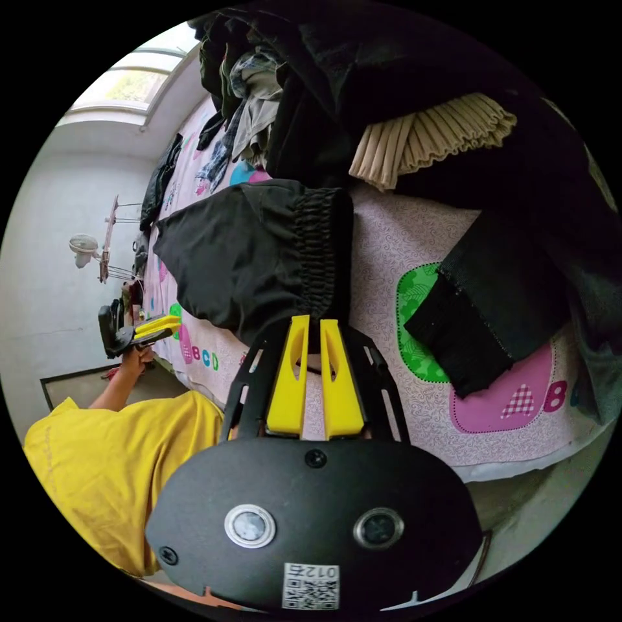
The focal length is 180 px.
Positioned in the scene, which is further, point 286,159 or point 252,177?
point 252,177

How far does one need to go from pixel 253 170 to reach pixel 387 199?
0.916 ft

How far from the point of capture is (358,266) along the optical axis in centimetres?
19.7

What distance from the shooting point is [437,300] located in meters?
0.144

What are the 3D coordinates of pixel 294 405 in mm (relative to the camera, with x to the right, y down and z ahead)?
(-7, 34, 65)

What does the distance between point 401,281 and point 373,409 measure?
0.150 meters

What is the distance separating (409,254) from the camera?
0.548ft

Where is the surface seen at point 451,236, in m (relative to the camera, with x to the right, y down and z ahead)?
(0.140, -0.081, 0.141)

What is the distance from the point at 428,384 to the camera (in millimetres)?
159

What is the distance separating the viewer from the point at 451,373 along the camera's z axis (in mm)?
142

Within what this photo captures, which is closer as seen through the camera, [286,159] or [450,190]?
[450,190]

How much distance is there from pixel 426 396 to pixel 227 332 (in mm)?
339

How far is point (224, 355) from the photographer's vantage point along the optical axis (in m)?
0.342

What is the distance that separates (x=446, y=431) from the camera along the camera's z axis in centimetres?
14.3

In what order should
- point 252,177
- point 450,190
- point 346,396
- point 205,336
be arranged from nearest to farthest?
1. point 346,396
2. point 450,190
3. point 252,177
4. point 205,336

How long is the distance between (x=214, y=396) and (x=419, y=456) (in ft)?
1.550

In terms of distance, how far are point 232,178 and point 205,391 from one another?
0.531m

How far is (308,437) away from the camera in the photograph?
0.797ft

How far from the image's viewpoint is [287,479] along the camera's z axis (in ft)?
0.125

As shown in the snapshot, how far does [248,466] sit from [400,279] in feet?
0.630

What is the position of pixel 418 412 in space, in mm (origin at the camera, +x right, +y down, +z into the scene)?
(115, 104, 163)

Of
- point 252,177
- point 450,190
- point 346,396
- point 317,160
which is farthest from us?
point 252,177
